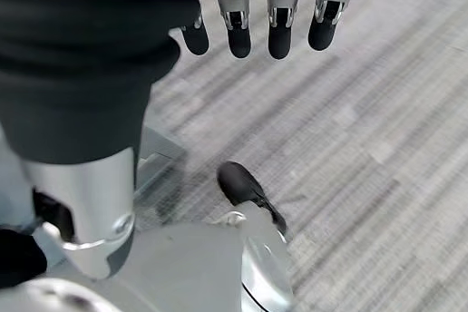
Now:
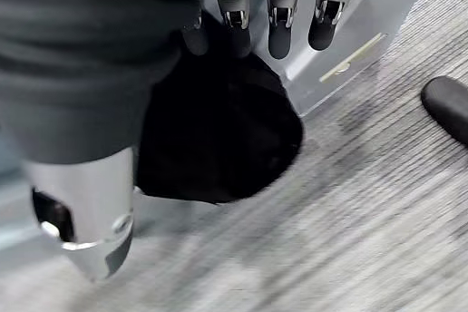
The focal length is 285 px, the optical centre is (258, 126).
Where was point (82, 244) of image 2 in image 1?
on the gripper
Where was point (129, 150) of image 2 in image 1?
on the gripper
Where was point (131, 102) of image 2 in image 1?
on the gripper
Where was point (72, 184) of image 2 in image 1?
on the gripper
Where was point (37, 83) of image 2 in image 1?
on the gripper
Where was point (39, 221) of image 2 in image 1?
on the gripper
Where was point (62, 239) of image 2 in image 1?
on the gripper
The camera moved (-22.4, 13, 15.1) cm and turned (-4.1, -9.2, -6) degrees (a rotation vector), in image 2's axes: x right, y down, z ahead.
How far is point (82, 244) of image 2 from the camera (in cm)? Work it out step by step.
Match in image 1: it moves with the camera, so can't triangulate
Estimated depth: about 9.5 cm
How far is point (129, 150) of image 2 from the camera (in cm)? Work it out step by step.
Match in image 1: it moves with the camera, so can't triangulate
Estimated depth: about 8.1 cm
